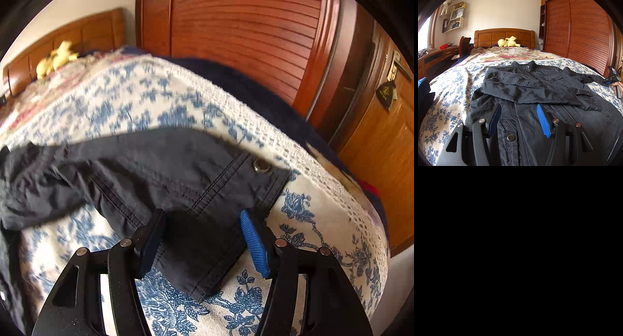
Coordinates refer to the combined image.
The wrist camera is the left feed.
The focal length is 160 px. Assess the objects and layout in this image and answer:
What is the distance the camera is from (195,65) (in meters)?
0.316

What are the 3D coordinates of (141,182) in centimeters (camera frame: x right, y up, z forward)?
(-5.8, -1.0, 14.4)

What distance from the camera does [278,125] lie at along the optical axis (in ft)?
0.643

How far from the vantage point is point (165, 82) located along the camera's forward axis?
273mm

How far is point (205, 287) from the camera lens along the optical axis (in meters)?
0.087

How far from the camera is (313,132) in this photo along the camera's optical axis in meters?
0.207

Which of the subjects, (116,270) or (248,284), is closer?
(116,270)

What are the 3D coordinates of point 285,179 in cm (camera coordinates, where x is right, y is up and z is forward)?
(7.8, -0.7, 13.8)

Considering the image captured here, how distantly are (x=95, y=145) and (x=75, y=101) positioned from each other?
1.028ft

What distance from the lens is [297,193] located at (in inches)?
5.07

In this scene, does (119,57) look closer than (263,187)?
No

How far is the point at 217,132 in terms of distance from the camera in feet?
0.625

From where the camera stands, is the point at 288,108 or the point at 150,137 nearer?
the point at 150,137

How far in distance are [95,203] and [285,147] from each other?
21.3 cm

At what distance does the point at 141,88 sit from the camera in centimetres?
27.5

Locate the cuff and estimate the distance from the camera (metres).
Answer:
(232, 201), 0.125 metres

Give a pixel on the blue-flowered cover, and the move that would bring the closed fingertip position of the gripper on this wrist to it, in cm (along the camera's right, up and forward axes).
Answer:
(181, 111), offset (-3.2, 12.2, 8.6)

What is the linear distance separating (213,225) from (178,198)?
3.7 cm

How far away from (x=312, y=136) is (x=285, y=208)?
0.145m
